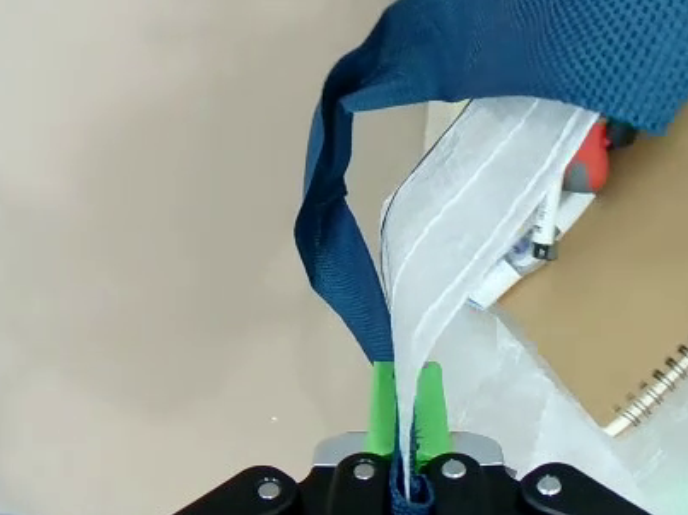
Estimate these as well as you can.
How far away from the viewer does pixel column 589, row 505 sit (inches)? Use a full sentence. The depth at pixel column 589, row 505 is 3.3 in.
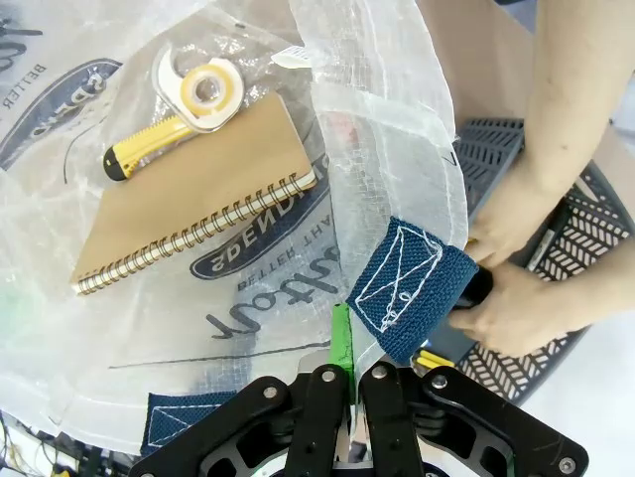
How far away from the viewer does pixel column 571, row 374 sit (inches)? Use a full sentence. The depth at pixel column 571, row 374 is 17.7 in.
